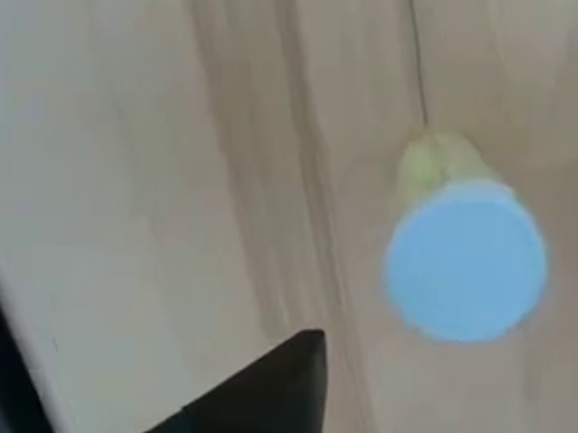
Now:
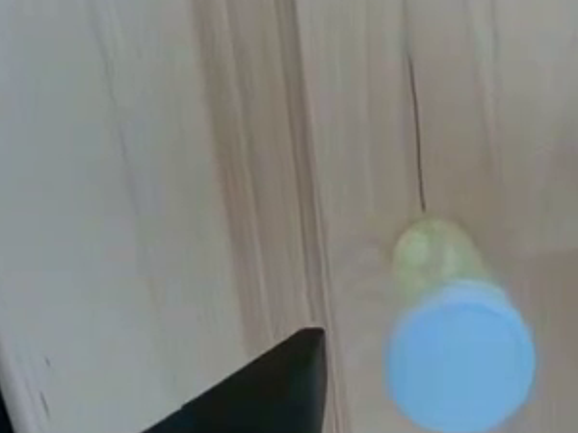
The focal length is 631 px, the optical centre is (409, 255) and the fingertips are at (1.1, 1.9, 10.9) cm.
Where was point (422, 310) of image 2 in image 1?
[426, 211]
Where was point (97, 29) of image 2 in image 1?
out of view
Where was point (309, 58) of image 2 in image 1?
out of view
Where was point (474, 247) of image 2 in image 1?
[481, 158]
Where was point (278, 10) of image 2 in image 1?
out of view
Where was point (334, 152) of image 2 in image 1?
[328, 69]
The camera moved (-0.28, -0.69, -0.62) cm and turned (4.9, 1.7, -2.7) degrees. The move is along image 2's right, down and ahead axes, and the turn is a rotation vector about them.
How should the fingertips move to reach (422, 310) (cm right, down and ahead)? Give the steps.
Match in image 1: (426, 211)
Lens distortion: small
With the camera's turn undone = (426, 211) rotated by (-4.9, -1.7, 2.7) degrees = (408, 265)
Disparity in y = 265 − 310 = -45 px
Pixels from centre = 265 − 255 = 10 px
Depth = (focal length × move down − pixels from centre × move ahead) ÷ disparity = (631 × (-0.69) − 10 × (-0.62)) ÷ (-45) = (-435.39 − (-6.2)) ÷ (-45) = -429.19 ÷ (-45) = 9.5 cm
Right of the camera = (x − centre x) × depth ÷ focal length = (422 − 409) × 9.5 ÷ 631 = 0.2 cm
Down from the camera = (y − centre y) × depth ÷ focal length = (310 − 255) × 9.5 ÷ 631 = 0.8 cm
From the fingertips = (right, down, depth) − fingertips = (0.2, 0.8, 9.5) − (1.1, 1.9, 10.9) = (-0.9, -1.1, -1.4) cm
Between the fingers? maybe
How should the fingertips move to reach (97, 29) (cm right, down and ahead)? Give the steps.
Match in image 1: out of view, so can't triangulate
Estimated depth ≈ 14.8 cm
Right of the camera = (x − centre x) × depth ÷ focal length = (97 − 409) × 14.8 ÷ 631 = -7.3 cm
Down from the camera = (y − centre y) × depth ÷ focal length = (29 − 255) × 14.8 ÷ 631 = -5.3 cm
From the fingertips = (right, down, depth) − fingertips = (-7.3, -5.3, 14.8) − (1.1, 1.9, 10.9) = (-8.4, -7.2, 3.9) cm
Between the fingers? no
